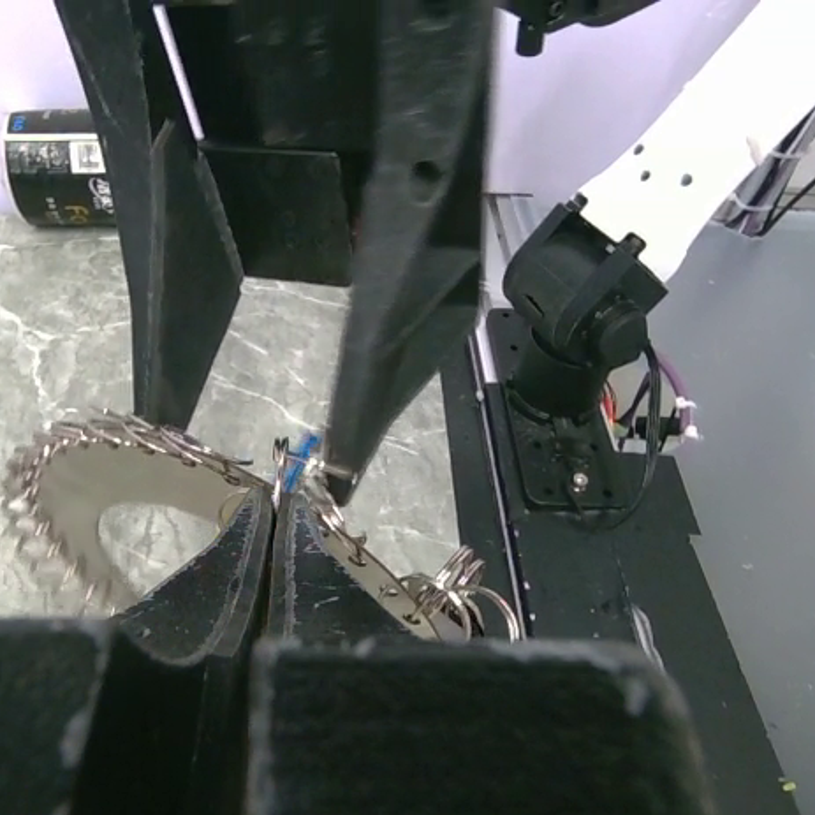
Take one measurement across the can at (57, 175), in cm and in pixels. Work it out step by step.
Physical span ~ 10.1 cm
Edges: (51, 109), (63, 226)
Span in the image = sqrt((63 - 51)**2 + (226 - 109)**2) = 118 px
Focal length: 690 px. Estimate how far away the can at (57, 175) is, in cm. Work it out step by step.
Depth = focal length * physical span / span in the image = 690 * 10.1 / 118 = 59.1 cm
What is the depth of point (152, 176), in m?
0.17
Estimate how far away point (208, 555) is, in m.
0.10
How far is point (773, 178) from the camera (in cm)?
64.7
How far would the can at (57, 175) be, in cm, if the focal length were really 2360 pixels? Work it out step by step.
Depth = focal length * physical span / span in the image = 2360 * 10.1 / 118 = 202.0 cm
